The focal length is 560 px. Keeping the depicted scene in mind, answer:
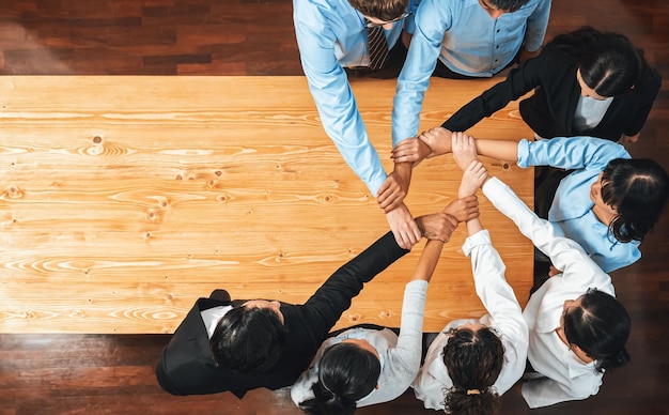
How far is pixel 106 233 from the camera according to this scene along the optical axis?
6.97 ft

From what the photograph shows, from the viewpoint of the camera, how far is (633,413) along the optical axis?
2.69 metres

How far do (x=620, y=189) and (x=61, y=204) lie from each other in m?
1.93

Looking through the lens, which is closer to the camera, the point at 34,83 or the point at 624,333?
the point at 624,333

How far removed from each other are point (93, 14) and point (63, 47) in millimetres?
226

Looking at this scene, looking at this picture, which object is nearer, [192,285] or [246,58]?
[192,285]

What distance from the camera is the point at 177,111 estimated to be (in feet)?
7.10

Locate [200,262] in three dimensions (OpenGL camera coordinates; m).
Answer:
(-0.51, -0.21, -2.12)

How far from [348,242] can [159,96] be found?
0.92 metres

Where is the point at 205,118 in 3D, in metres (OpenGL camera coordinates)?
(-0.50, 0.34, -2.17)

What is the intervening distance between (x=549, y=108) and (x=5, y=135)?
2005 mm

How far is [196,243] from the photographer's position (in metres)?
2.12

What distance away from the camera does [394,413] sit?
2.67 m

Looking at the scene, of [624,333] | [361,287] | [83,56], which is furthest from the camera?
[83,56]

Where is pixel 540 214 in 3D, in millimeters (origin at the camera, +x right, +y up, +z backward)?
(776, -26, -2119)

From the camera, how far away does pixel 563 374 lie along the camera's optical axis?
1.79m

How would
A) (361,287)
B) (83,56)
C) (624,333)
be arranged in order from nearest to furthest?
(624,333)
(361,287)
(83,56)

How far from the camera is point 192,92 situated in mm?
2174

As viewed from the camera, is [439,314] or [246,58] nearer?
[439,314]

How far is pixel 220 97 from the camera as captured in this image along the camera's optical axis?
7.13 feet

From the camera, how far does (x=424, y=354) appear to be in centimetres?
217

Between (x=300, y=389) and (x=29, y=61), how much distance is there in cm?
223

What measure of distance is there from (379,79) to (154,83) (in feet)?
2.87
